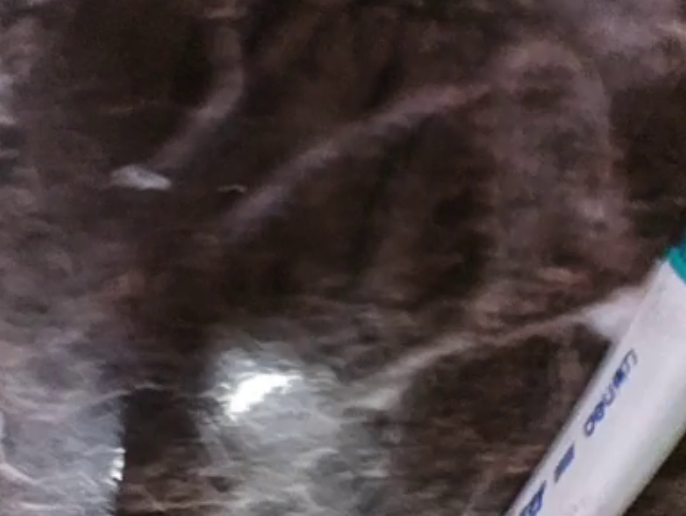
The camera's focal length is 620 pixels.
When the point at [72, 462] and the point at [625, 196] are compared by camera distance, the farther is the point at [72, 462].
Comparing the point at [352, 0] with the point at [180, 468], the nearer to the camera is the point at [352, 0].
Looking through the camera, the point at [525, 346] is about 7 centimetres away.
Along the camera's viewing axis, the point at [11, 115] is 6 centimetres out.
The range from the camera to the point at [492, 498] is 8 centimetres.
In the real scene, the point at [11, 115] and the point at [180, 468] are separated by 5 centimetres, point to point.
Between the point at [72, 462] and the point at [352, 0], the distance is 8 centimetres.
